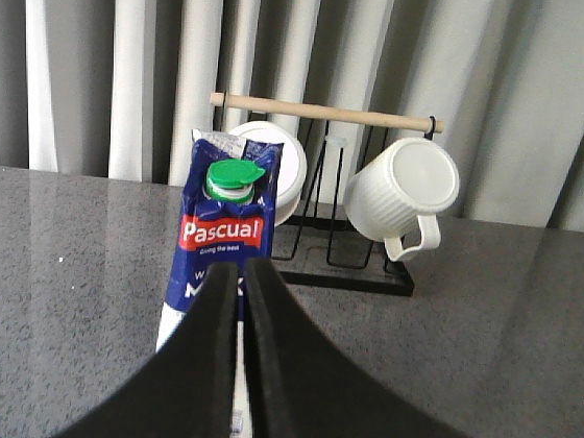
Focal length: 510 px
Input: More than 8.7 inches wide: is that true of the cup at (396, 195)?
Output: no
Input: Give the depth of the cup at (396, 195) relative to the camera.
Output: 18.1 inches
